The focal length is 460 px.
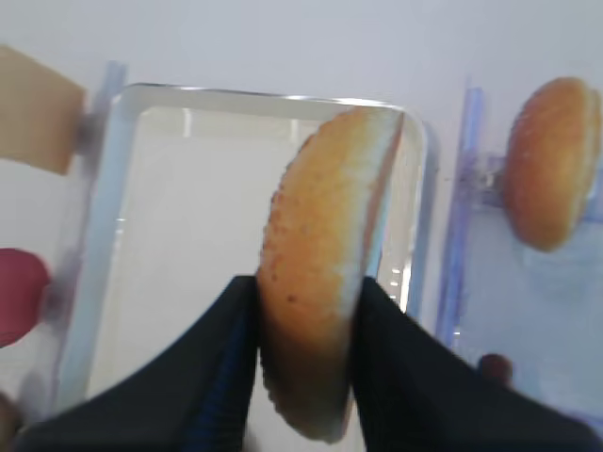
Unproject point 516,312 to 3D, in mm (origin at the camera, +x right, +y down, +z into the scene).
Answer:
(133, 63, 290)

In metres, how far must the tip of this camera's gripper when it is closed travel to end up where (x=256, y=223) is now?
0.23

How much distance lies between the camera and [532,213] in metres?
0.23

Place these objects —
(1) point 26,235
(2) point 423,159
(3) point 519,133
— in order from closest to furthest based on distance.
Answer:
(3) point 519,133 → (2) point 423,159 → (1) point 26,235

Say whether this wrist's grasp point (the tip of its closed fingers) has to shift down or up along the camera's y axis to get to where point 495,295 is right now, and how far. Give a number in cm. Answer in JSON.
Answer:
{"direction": "down", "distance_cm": 2.8}

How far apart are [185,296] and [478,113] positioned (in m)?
0.25

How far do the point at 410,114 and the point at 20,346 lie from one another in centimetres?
37.5

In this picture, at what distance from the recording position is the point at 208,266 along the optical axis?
1.169 feet

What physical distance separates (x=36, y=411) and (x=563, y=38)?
481 mm

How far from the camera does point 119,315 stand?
375mm

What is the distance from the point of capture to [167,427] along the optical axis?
5.7 centimetres

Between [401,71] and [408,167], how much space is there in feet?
0.24

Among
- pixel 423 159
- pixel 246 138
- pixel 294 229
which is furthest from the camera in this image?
pixel 246 138

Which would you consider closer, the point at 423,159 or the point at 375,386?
the point at 375,386

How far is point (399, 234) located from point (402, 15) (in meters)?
0.16

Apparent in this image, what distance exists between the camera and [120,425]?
0.189 ft

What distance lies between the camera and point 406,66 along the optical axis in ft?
1.09

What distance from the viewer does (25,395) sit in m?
0.39

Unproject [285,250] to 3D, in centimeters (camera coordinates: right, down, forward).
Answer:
(-0.4, 0.8, 9.7)

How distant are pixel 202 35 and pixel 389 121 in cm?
32.0

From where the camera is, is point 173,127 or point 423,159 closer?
point 423,159

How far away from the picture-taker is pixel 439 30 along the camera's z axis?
330 millimetres

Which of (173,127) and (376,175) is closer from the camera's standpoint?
(376,175)

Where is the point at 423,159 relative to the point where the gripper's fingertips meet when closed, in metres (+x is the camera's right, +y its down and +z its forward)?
(0.077, -0.059, 0.174)

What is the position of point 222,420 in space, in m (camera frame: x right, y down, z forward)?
(-0.013, 0.034, 0.075)

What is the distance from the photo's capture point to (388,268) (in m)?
0.32

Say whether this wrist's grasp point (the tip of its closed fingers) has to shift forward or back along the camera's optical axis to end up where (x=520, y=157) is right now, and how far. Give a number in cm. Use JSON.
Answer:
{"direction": "forward", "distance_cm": 10.9}
